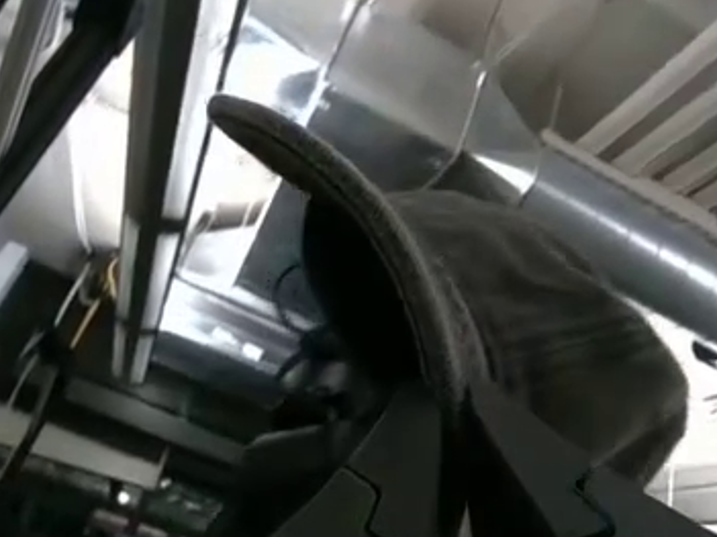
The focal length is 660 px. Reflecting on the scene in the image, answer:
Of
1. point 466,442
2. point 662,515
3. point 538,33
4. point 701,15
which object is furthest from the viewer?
point 538,33

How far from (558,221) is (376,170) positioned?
57.3cm

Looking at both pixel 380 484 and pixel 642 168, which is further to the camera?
pixel 642 168

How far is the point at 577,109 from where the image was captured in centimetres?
219.7

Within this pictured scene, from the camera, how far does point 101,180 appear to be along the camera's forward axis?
3.40 metres

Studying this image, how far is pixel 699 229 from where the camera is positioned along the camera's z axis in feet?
7.16

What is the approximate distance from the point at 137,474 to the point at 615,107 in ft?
12.20

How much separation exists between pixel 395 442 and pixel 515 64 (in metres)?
2.24

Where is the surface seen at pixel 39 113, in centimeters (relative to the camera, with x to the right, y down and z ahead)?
(-28.3, -13.8, 61.5)

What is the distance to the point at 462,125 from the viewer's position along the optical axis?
1.85 m

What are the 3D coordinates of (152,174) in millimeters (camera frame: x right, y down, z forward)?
(-568, -259, 1895)

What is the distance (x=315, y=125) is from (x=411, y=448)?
1884 millimetres

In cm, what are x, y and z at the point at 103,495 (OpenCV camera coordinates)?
(-162.6, 145.2, 426.4)

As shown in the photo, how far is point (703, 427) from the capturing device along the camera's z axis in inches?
124.25

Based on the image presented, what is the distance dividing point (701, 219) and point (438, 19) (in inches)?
43.15

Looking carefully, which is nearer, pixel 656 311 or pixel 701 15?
pixel 701 15

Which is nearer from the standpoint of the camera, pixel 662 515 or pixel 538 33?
pixel 662 515

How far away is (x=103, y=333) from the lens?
4265 millimetres

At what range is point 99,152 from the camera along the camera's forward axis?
318.2 cm

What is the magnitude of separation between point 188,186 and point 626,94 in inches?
53.95

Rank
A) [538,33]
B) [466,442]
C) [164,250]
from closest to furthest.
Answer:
1. [466,442]
2. [538,33]
3. [164,250]

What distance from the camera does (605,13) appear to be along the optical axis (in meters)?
1.90

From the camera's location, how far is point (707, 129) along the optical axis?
195.3 cm
